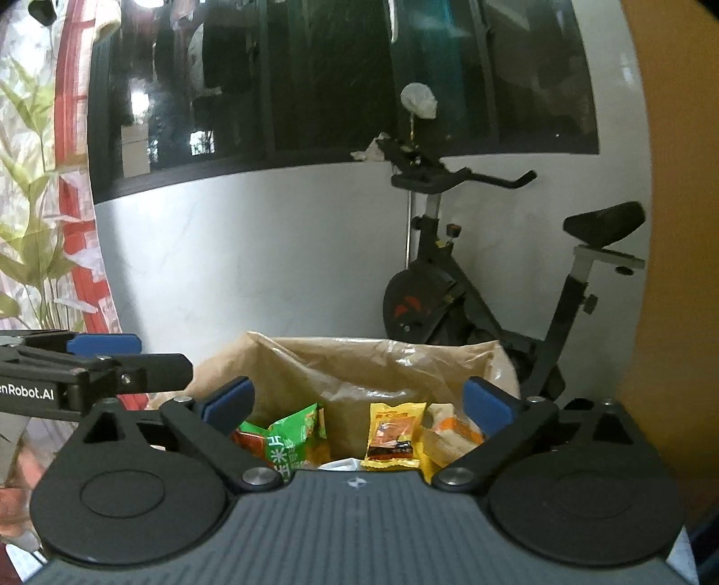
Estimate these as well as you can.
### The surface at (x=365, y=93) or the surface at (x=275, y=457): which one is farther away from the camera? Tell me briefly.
The surface at (x=365, y=93).

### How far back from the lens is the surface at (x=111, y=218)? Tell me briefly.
About 899 mm from the camera.

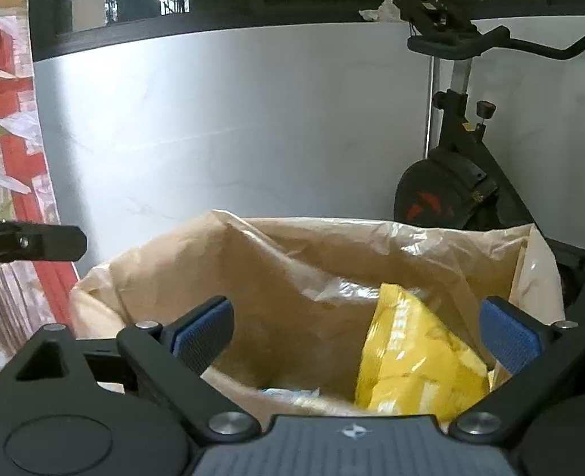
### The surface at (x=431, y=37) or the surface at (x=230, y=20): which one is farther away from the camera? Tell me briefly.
The surface at (x=230, y=20).

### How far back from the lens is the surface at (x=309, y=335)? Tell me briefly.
About 395 mm from the camera.

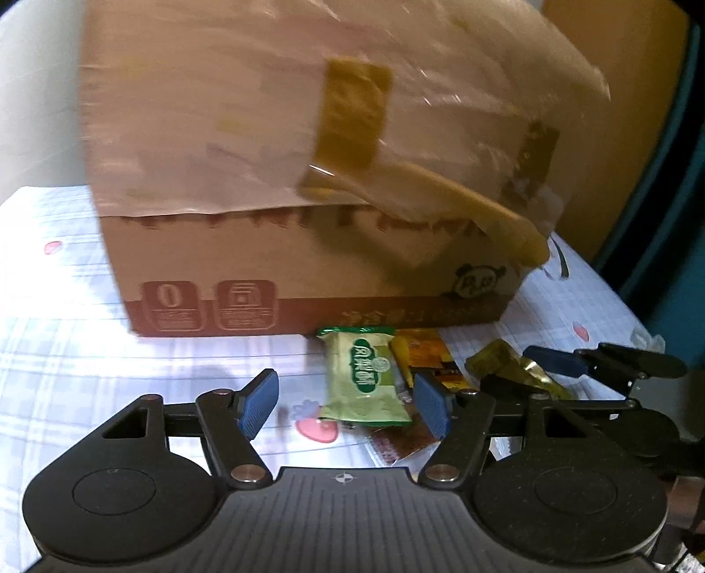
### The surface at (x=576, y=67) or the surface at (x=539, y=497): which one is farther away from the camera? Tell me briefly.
The surface at (x=576, y=67).

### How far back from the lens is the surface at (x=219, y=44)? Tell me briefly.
About 89 mm from the camera.

